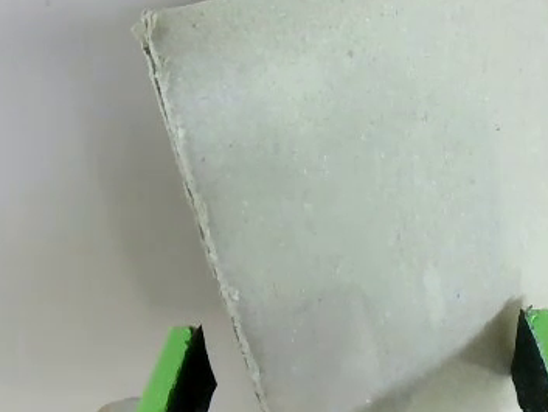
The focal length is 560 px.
What's the camera depth reading for the spot at <503, 174>?
Answer: 131 mm
What's the camera depth reading for the spot at <95, 36>?
Answer: 225 mm
What's the camera depth reading for the spot at <283, 401>?
Answer: 122 mm
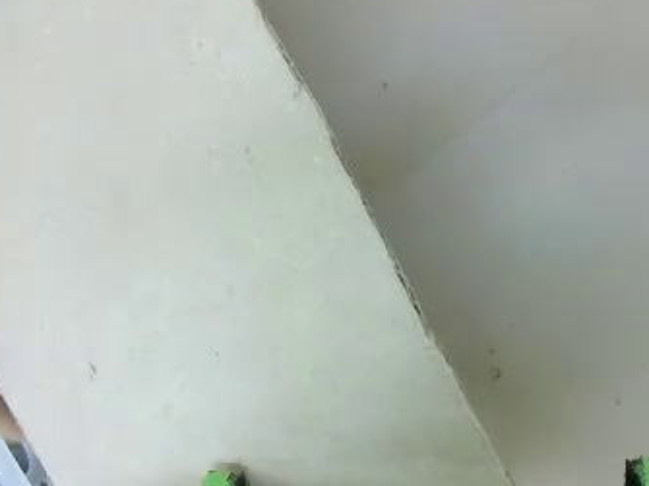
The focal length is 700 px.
What's the camera depth reading for the spot at <136, 14>?
Answer: 130 mm
What's the camera depth reading for the spot at <80, 55>?
Answer: 137 mm
What's the camera depth reading for the spot at <28, 219>?
Answer: 154 mm
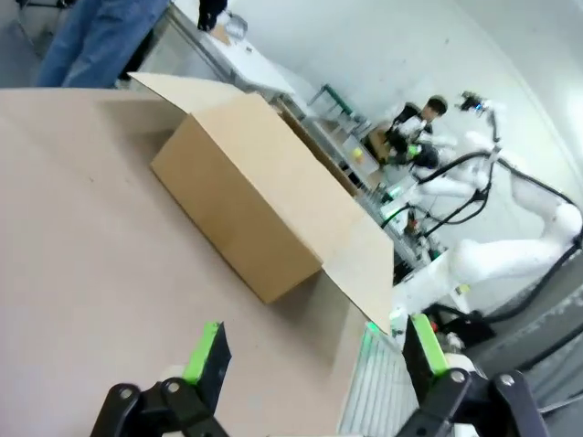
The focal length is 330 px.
What's the camera depth reading for the spot at <176, 411>?
Answer: 81 mm
What's the camera depth reading for the spot at <373, 173>?
Answer: 2180 mm
What's the camera depth reading for the spot at <118, 162>?
Answer: 385 mm
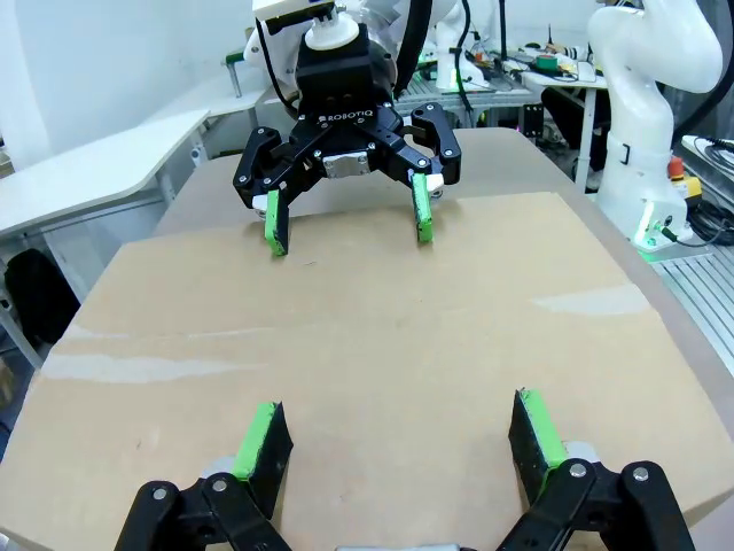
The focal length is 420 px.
What's the camera depth reading for the spot at <470, 92>?
Answer: 1477 mm
What's the camera depth reading for the spot at <606, 60>?
Answer: 520 mm
What's the camera depth reading for the spot at <32, 158>?
Answer: 1276 mm
